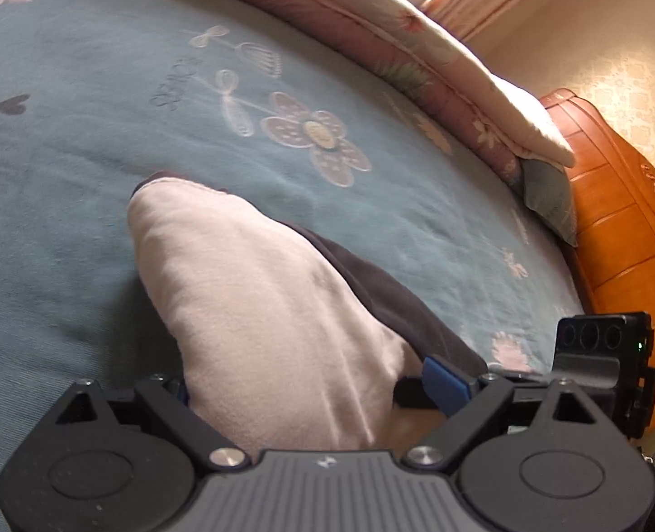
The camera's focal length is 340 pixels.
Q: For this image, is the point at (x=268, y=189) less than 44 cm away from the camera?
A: Yes.
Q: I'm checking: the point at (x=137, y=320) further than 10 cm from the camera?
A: Yes.
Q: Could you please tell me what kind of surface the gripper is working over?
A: It is working over a bed covered with a blue, flower-patterned sheet.
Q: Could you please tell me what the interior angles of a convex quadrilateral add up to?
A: The interior angles of a convex quadrilateral add up to 360 degrees.
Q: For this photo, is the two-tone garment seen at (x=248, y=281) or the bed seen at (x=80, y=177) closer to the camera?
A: The two-tone garment.
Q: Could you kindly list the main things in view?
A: A gripper, a pale and dark cloth item, a patterned sheet, folded bedding, a wooden headboard and a small black device
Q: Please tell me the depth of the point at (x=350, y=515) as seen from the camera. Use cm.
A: 4.2 cm.
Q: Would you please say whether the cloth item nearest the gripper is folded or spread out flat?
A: Folded or bunched up
